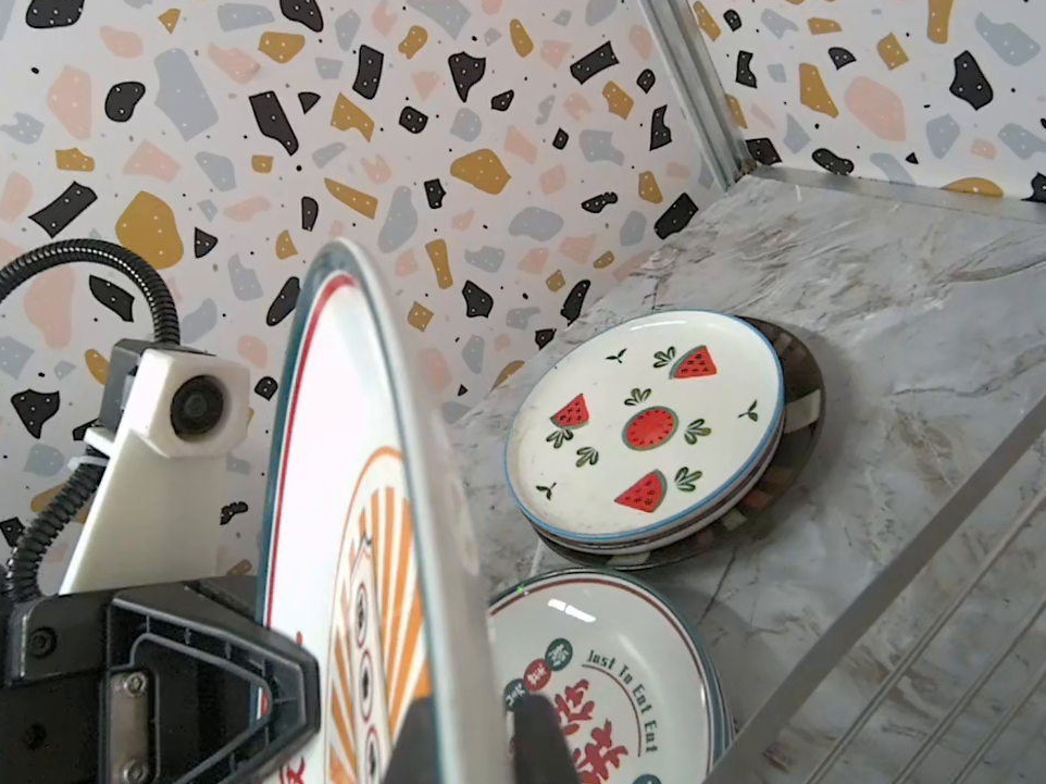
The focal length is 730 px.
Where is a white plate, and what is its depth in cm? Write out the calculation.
Pixel: (645, 424)
Edge pixels: (508, 479), (782, 379)
Size in pixels = sqrt((782 - 508)^2 + (479 - 379)^2) = 292 px
True size: about 20.2 cm
Depth = focal length * true size / size in pixels = 730 * 20.2 / 292 = 50.5 cm
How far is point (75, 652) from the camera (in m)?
0.207
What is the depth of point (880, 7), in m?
0.567
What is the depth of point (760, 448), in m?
0.442
